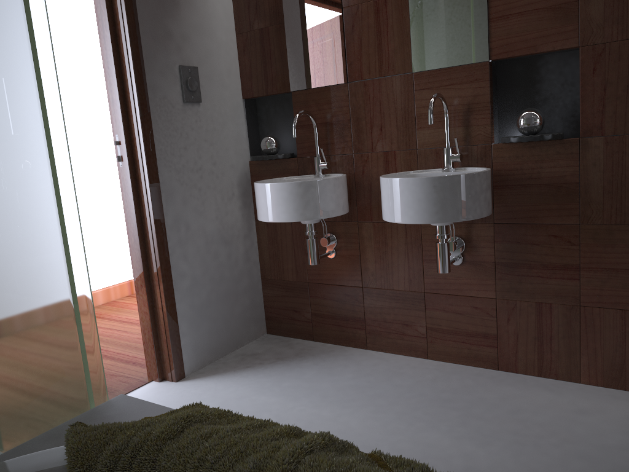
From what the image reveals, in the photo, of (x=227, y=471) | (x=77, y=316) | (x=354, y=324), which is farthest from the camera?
(x=354, y=324)

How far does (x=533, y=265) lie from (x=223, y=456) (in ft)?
5.33

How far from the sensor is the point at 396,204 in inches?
78.4

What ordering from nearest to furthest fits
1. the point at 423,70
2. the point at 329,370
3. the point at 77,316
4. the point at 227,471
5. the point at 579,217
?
the point at 227,471
the point at 77,316
the point at 579,217
the point at 423,70
the point at 329,370

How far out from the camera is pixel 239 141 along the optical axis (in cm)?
280

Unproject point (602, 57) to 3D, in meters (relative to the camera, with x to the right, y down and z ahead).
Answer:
(1.00, -0.62, 1.89)

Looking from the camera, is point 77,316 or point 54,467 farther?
point 77,316

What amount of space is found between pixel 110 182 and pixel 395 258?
244 centimetres

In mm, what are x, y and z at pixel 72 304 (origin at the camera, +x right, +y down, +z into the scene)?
(-552, 156, 1240)

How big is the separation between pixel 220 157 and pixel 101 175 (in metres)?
1.64

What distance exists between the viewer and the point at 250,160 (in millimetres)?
2869

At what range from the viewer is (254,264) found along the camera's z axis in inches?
115

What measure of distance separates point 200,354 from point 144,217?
2.34 ft

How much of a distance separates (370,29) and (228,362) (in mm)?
1674

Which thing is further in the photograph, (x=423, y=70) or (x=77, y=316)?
(x=423, y=70)

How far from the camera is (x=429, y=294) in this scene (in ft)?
7.96

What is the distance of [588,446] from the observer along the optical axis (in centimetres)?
173

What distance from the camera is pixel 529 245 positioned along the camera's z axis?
2.15 m

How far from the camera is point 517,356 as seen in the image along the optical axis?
226 cm

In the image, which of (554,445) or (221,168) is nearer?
(554,445)

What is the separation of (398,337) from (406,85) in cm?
114

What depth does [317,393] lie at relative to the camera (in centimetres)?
225

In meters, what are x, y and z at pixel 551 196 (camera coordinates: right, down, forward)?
(0.90, -0.15, 2.07)
